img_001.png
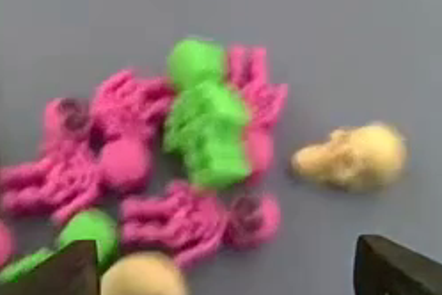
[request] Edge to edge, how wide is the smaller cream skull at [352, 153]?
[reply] roughly 0.6in
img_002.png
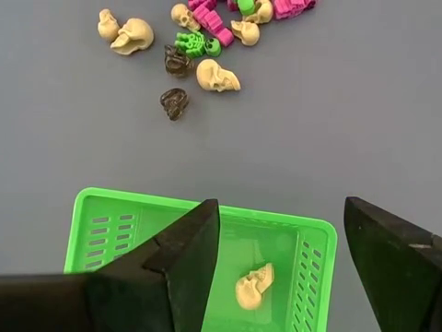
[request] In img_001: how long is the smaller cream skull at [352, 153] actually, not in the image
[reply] Maybe 1.0in.
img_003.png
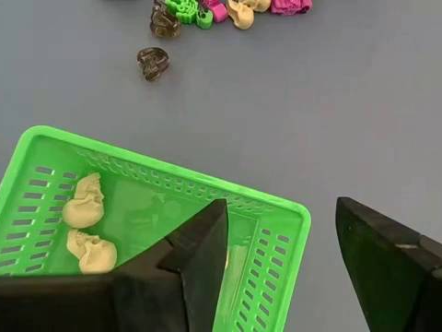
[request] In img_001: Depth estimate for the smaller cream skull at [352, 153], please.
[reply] 5.2in from the camera.
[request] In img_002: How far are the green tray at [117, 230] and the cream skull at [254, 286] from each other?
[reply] Close to 4.0in.
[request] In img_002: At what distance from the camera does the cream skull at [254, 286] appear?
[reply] Maybe 7.8in.
